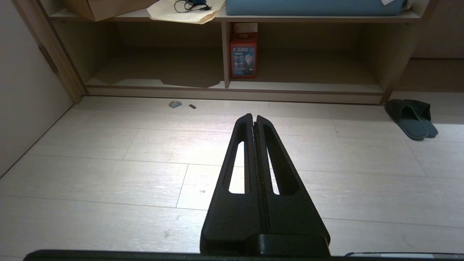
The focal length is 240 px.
What distance separates the slippers at (x=411, y=114) from the camera? Use inches. 43.3 inches
Does the slippers at (x=411, y=114) stretch wider than 9 inches? Reply YES or NO. NO
